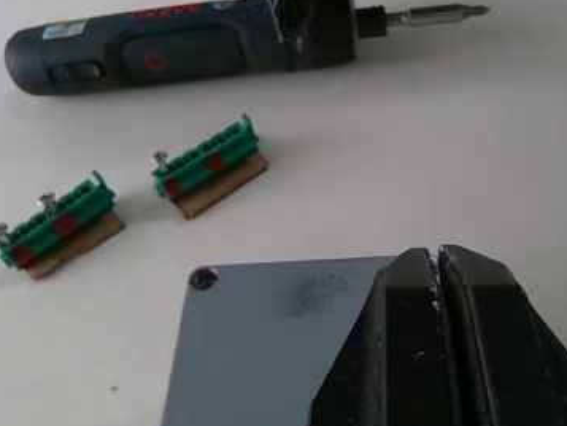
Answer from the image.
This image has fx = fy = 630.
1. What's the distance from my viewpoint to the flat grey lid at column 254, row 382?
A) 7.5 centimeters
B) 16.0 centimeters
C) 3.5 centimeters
B
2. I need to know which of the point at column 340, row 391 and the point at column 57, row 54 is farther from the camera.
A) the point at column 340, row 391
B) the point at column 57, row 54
B
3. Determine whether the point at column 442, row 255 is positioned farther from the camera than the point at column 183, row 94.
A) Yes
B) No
B
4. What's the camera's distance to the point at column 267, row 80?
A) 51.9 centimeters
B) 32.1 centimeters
B
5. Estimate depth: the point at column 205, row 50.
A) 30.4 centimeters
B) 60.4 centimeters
A
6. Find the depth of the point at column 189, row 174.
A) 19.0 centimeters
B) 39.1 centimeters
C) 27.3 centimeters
C
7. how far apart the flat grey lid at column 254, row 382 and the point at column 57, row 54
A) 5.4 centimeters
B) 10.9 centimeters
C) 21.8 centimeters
C
